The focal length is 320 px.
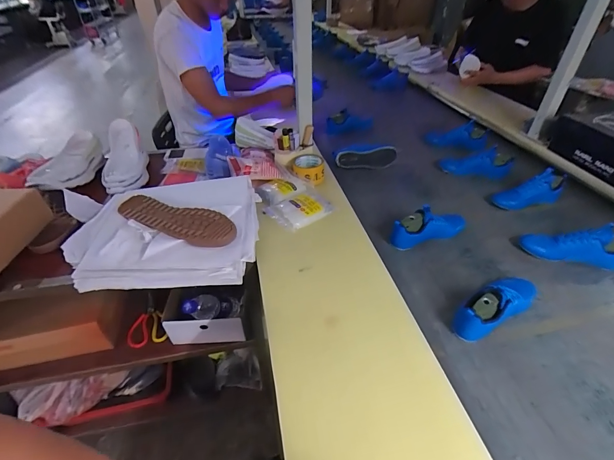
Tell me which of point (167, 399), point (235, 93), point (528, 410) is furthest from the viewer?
point (235, 93)

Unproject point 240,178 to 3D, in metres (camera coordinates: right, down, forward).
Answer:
(-0.171, -0.132, 0.829)

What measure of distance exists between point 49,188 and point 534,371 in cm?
112.0

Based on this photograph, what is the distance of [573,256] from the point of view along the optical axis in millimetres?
789

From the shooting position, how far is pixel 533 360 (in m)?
0.59

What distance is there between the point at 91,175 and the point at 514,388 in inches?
44.73

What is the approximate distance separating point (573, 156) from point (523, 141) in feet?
0.81

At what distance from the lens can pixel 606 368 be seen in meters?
0.59

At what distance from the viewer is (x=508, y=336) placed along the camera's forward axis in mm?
635

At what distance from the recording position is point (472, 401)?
0.54 metres

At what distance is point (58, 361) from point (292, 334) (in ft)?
2.18

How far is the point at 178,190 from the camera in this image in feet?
2.69

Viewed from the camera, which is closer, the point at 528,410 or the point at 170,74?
the point at 528,410

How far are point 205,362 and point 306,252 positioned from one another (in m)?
0.72

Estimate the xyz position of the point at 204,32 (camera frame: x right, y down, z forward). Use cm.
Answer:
(-35.2, -67.7, 110.8)

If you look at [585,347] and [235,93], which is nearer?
[585,347]

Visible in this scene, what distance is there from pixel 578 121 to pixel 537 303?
78.5 cm

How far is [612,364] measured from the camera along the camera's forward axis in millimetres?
595

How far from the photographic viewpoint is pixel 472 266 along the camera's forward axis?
79.2cm

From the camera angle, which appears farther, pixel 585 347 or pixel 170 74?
pixel 170 74

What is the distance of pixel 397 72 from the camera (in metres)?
2.13

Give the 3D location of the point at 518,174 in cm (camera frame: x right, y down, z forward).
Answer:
(82.8, -21.9, 126.7)

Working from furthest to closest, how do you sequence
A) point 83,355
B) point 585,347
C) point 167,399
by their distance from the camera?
point 167,399, point 83,355, point 585,347
